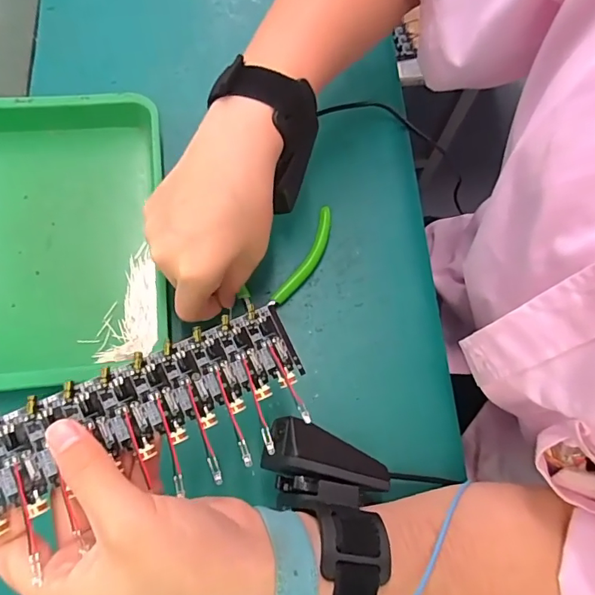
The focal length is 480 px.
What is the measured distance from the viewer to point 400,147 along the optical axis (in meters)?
0.397

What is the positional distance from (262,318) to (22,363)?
0.174m

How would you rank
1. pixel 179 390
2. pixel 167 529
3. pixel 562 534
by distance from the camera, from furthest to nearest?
pixel 562 534 → pixel 179 390 → pixel 167 529

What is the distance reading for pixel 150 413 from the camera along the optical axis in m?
0.219

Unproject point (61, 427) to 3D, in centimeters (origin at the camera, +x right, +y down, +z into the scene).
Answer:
(-9.9, 5.5, 19.5)

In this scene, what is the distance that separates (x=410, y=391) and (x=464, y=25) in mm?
227

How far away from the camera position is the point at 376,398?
0.325 m

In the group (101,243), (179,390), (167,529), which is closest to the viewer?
(167,529)

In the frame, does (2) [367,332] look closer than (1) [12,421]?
No

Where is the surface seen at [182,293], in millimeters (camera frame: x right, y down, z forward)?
(-66, -2, 269)

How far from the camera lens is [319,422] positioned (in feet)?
1.013

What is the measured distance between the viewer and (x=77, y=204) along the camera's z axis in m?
0.348

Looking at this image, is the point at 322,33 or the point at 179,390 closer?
the point at 179,390

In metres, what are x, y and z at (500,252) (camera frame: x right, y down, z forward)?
(0.123, -0.027, 0.295)

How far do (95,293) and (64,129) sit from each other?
13.7 centimetres

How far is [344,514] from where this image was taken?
219mm

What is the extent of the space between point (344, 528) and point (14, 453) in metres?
0.144

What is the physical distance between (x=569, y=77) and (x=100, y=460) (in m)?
0.262

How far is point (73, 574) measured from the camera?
0.593 ft

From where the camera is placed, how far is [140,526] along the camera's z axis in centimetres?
17.5

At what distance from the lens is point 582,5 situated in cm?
21.9

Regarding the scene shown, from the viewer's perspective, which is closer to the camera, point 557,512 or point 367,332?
point 557,512

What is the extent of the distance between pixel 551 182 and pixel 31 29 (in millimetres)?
424
